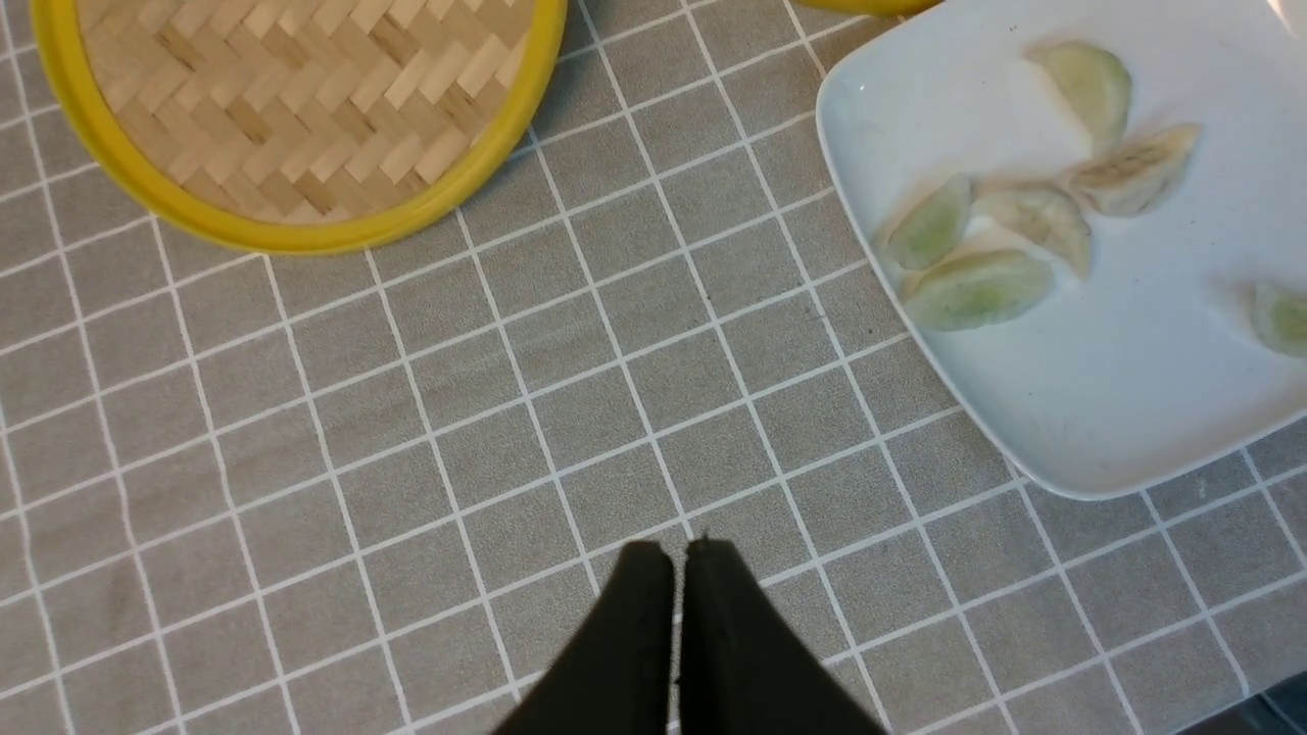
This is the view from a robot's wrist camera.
Depth estimate for the plate at pixel (1127,384), please. No need to be exact. Use a full sentence.
Answer:
The plate at pixel (1127,384) lies at roughly 0.40 m from the camera.
Let me know the depth of the pale green dumpling at pixel (927,233). No need to be exact. Use a full sentence.
Answer:
The distance between the camera and the pale green dumpling at pixel (927,233) comes out to 0.41 m.
So how far is the plate at pixel (1127,384) from the pale green dumpling at pixel (927,233)? No need to be exact. Use a full sentence.
Answer:
The actual distance between the plate at pixel (1127,384) and the pale green dumpling at pixel (927,233) is close to 0.11 m.
Compute the real length of the pale green dumpling at pixel (927,233). No need to be exact. Use a full sentence.
Answer:
The real-world length of the pale green dumpling at pixel (927,233) comes to approximately 0.05 m.
